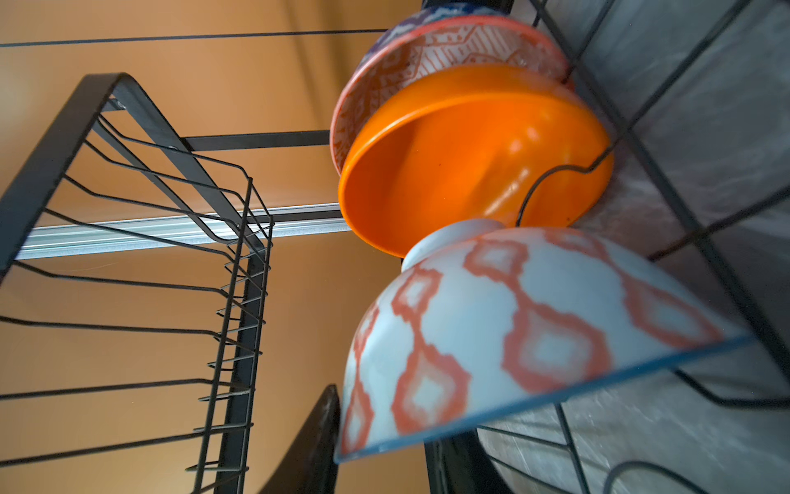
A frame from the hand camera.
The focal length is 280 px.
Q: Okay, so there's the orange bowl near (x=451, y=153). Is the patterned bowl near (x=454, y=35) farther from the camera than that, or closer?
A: closer
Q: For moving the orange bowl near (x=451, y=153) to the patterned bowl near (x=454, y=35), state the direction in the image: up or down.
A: up
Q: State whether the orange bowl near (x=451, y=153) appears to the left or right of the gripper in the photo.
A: right
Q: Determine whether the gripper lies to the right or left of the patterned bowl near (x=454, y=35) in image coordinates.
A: left
